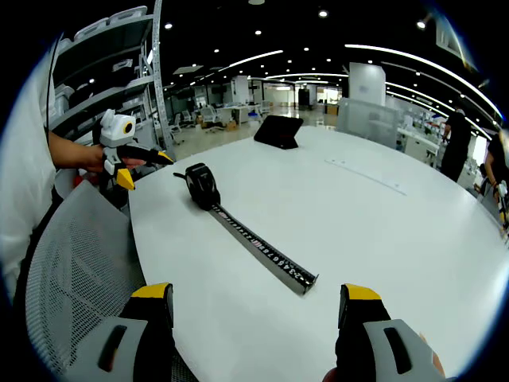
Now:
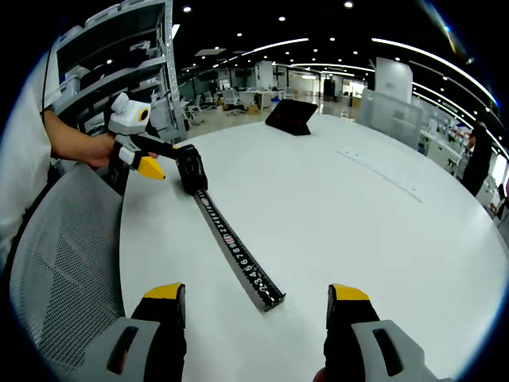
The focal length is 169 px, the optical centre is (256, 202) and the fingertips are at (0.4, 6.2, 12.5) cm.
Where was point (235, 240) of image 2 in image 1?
[262, 243]
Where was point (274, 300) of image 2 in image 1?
[309, 283]
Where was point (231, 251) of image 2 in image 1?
[262, 252]
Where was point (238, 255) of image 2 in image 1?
[269, 254]
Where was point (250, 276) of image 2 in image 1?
[285, 268]
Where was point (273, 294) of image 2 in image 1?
[307, 278]
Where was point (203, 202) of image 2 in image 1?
[221, 215]
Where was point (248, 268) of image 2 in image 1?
[281, 263]
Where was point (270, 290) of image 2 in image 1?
[304, 276]
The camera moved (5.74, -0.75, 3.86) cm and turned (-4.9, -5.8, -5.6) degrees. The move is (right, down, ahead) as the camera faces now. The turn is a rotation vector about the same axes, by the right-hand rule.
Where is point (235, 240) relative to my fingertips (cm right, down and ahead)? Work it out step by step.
Same point in image 1: (262, 243)
Lens distortion: small
Without the rotation = (262, 243) rotated by (4.9, 5.8, 5.6) degrees = (276, 229)
Shift in x = 276 − 235 = 41 px
Pixels from centre = 276 − 256 = 20 px
Depth = (focal length × move right − pixels from centre × move ahead) ÷ shift = (169 × 5.74 − 20 × 3.86) ÷ 41 = (970.06 − 77.2) ÷ 41 = 892.86 ÷ 41 = 21.8 cm
Right of the camera ≈ -2.8 cm
Down from the camera ≈ 5.1 cm
From the fingertips = (right, down, depth) − fingertips = (-2.8, 5.1, 21.8) − (0.4, 6.2, 12.5) = (-3.2, -1.1, 9.3) cm
Would closing now pinch that exact spot? no
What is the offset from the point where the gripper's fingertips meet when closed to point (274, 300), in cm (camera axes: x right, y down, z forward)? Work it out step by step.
Same point in image 1: (309, 283)
Lens distortion: too large to triangulate
Depth by eye ≈ 14.7 cm
Right of the camera ≈ 1.8 cm
Down from the camera ≈ 9.7 cm
From the fingertips = (right, down, depth) − fingertips = (1.8, 9.7, 14.7) − (0.4, 6.2, 12.5) = (1.4, 3.5, 2.2) cm
Would closing now pinch that exact spot? no
